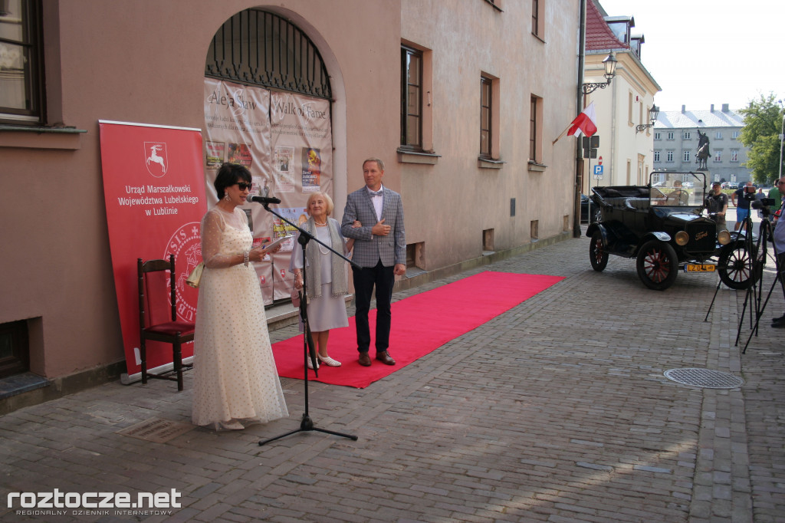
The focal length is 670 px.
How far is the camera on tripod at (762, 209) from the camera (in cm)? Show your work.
Opposite edges: (749, 207), (774, 207)
Actual size ≈ 28.6 cm
Apparent size = 774 − 749 = 25 px
Depth = focal length × actual size ÷ apparent size = 670 × 28.6 ÷ 25 = 766.5 cm
